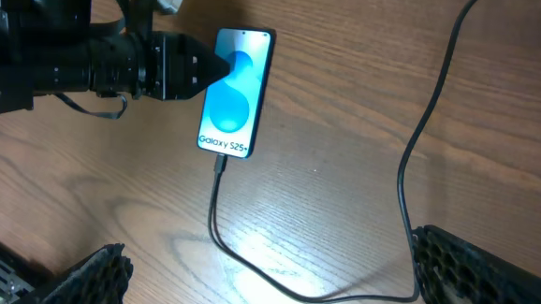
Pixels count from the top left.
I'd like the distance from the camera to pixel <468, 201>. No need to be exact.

about 31 cm

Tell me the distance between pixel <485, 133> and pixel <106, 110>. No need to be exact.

about 48 cm

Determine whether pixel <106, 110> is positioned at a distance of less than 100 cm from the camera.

yes

